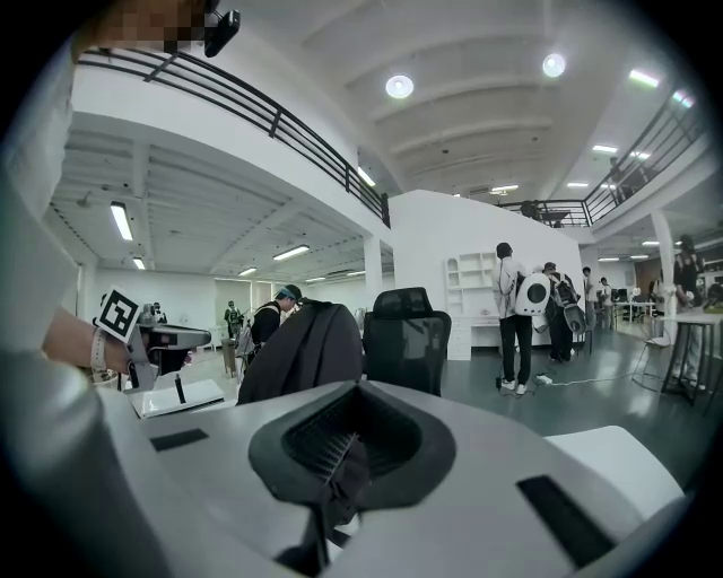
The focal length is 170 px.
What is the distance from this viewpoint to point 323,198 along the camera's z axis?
77.40 inches

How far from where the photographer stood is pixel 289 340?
11.13 inches

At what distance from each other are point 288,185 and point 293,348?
1.862 meters

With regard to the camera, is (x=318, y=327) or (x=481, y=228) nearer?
(x=318, y=327)

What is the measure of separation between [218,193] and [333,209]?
154.4 cm

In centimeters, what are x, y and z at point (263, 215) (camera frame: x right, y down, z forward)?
(-154.6, -116.3, 234.3)

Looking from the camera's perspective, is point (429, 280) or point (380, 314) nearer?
point (380, 314)

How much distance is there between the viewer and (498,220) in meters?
2.625

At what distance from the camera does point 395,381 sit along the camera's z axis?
2.896 feet

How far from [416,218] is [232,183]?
11.084 ft

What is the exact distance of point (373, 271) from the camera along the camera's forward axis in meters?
3.047

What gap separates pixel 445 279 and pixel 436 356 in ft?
8.649

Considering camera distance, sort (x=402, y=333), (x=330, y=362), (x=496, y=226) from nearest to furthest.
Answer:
(x=330, y=362)
(x=402, y=333)
(x=496, y=226)

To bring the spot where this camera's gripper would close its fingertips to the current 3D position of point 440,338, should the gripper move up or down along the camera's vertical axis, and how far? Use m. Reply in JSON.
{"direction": "down", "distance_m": 0.195}

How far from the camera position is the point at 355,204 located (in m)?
2.596

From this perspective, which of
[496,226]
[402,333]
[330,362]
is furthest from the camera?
[496,226]

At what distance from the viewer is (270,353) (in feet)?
0.906

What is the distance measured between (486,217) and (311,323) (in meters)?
3.796

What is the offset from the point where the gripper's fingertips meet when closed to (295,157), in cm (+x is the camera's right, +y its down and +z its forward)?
(-75.6, -155.8, 148.7)

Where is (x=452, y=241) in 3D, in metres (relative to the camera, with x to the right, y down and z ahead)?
(1.773, -0.944, 3.065)

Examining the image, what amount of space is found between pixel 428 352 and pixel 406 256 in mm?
2969

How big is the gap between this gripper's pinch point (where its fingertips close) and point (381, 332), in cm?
92.3

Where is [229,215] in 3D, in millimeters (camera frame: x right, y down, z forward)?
(-2040, -1142, 2124)

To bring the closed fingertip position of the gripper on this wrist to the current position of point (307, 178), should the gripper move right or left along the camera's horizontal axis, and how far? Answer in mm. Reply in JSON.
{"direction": "left", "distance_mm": 631}

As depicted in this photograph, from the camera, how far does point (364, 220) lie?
2.785 m

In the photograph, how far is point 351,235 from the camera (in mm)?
3519

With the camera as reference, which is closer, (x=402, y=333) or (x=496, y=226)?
(x=402, y=333)
